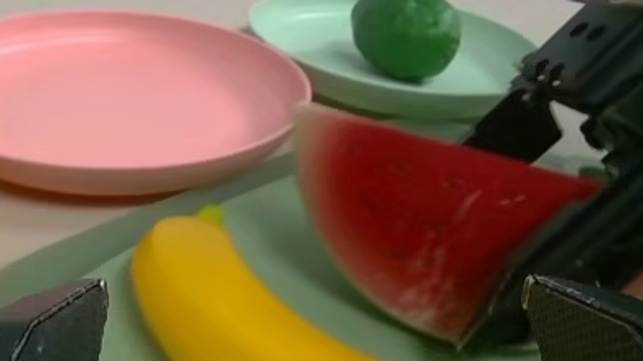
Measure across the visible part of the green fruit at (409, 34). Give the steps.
True size ≈ 6.8 cm
Opposite edges: (350, 15), (457, 51)
Apparent size = √((457 - 350)² + (51 - 15)²) = 113 px
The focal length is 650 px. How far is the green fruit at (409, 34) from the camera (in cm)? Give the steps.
Depth = focal length · true size / apparent size = 650 · 6.8 / 113 = 39.1 cm
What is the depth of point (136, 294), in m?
0.199
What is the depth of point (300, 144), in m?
0.211
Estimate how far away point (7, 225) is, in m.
0.247
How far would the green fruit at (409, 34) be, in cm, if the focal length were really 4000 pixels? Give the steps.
Depth = focal length · true size / apparent size = 4000 · 6.8 / 113 = 240.7 cm
